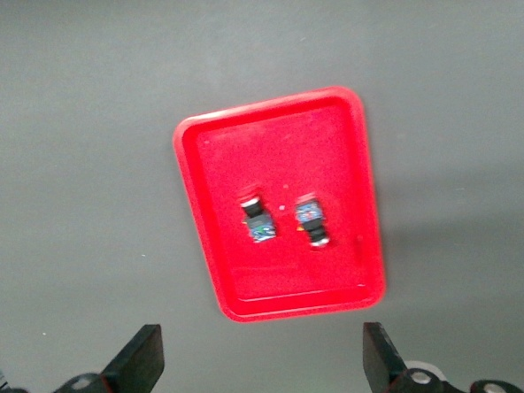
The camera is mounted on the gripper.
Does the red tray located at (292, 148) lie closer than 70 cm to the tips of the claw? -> Yep.
